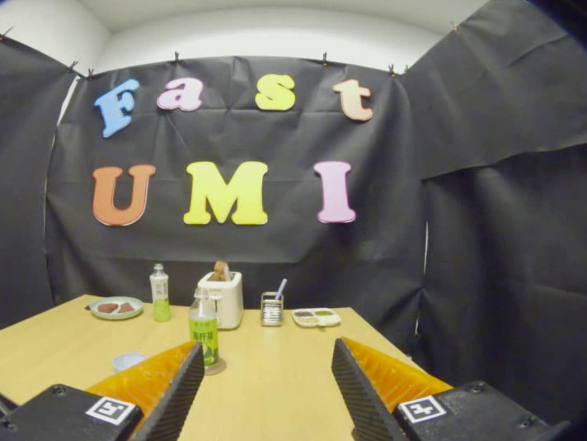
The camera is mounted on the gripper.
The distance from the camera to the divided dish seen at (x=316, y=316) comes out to 32.4 in.
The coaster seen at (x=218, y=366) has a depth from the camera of 19.3 in.
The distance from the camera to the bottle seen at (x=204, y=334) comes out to 19.2 in.
